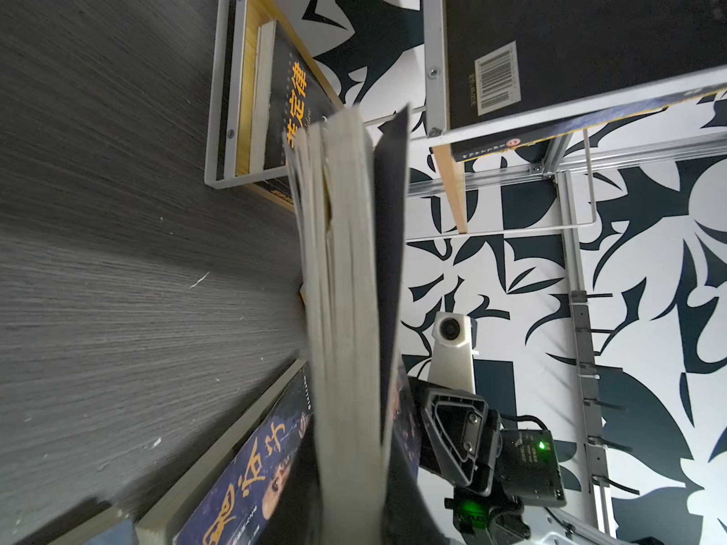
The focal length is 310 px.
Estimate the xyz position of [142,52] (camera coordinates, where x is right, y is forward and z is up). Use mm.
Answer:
(-164, 211, 152)

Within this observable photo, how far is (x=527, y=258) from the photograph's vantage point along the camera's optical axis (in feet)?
2.754

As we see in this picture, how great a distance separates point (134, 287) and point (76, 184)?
0.068 metres

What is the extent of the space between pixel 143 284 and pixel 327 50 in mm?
443

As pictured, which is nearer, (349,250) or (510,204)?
(349,250)

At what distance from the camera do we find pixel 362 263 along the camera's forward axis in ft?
0.222

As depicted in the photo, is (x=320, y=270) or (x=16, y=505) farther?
(x=16, y=505)

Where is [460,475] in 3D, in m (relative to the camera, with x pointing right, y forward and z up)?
(0.073, 0.242, -0.144)

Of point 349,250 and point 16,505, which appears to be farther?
point 16,505

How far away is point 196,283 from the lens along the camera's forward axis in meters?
0.252

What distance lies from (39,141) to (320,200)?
7.86 inches

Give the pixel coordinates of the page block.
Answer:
(343, 307)

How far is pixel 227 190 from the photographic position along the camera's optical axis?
286 millimetres

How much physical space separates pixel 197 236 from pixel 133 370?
10.6 centimetres

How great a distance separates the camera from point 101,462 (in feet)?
0.607

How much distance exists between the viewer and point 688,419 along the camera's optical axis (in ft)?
2.271

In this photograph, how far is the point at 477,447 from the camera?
10.23 inches

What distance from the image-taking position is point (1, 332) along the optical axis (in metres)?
0.144
